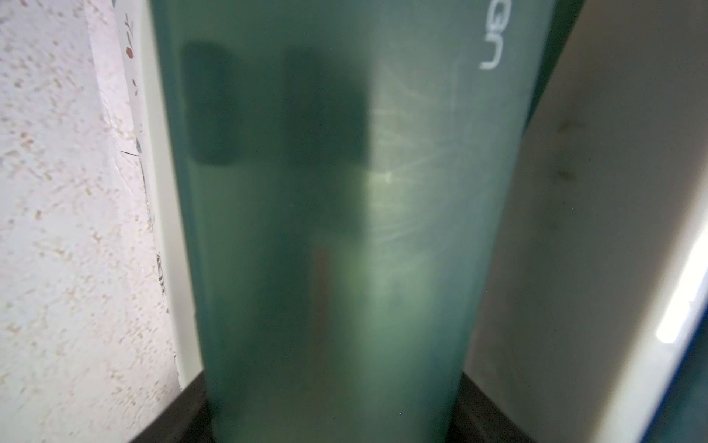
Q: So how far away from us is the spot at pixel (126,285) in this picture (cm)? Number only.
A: 27.6
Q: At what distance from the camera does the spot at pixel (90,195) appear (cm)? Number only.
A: 23.9
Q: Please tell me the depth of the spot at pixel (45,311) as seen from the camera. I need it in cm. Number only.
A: 22.6
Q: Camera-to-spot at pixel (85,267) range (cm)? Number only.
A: 24.4
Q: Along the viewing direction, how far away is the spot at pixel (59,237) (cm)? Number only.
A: 22.6
